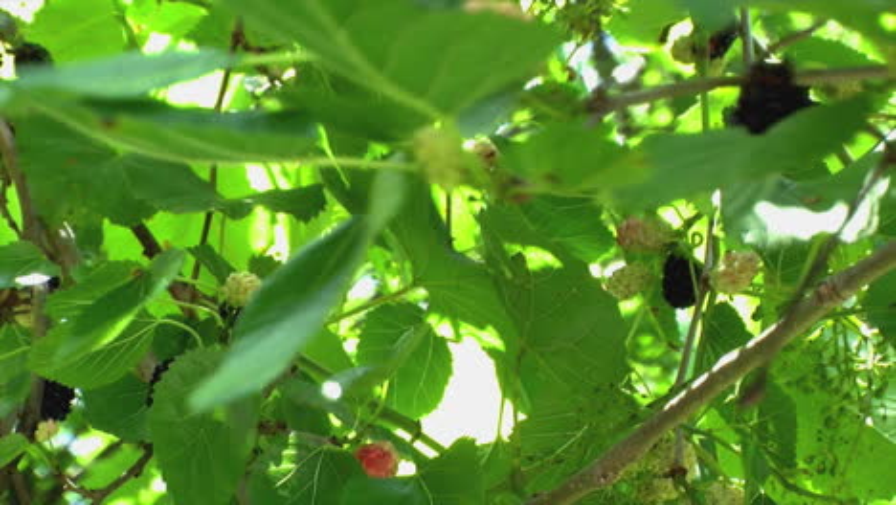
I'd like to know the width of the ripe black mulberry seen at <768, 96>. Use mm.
15 mm.

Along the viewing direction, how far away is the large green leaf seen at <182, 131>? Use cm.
45.7 cm.

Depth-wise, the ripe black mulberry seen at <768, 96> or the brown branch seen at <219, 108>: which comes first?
The ripe black mulberry.

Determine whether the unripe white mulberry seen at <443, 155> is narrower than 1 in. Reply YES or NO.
YES.

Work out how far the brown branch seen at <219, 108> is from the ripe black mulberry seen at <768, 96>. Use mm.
347 mm.

